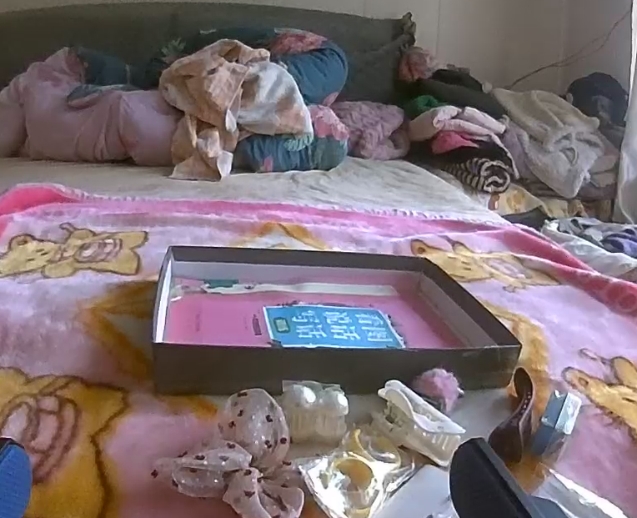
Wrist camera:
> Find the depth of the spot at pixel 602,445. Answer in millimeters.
330mm.
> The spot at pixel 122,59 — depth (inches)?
76.2in.
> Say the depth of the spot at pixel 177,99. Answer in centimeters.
132.9cm.
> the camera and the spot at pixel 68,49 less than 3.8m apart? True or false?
True.
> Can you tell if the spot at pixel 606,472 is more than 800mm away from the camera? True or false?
False.
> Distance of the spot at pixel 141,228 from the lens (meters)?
0.711m.
